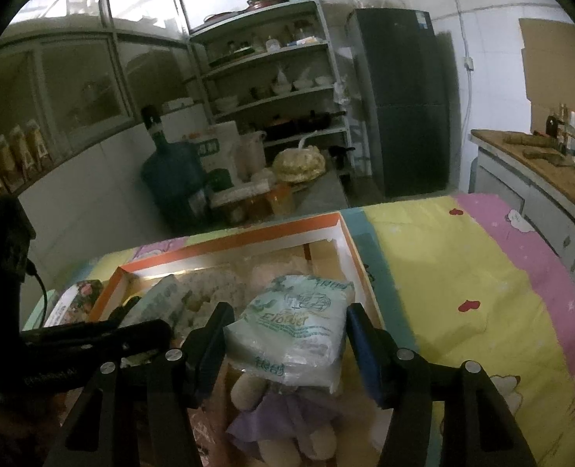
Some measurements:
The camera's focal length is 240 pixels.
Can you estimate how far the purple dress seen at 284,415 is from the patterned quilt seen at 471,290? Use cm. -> 16.7
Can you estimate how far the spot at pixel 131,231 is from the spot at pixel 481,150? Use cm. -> 140.2
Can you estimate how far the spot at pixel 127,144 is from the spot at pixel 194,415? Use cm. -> 104.8
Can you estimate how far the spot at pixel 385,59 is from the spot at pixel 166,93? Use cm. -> 144.6
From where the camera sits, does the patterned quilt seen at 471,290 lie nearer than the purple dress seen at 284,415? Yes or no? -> no
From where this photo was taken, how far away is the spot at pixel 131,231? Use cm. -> 78.4
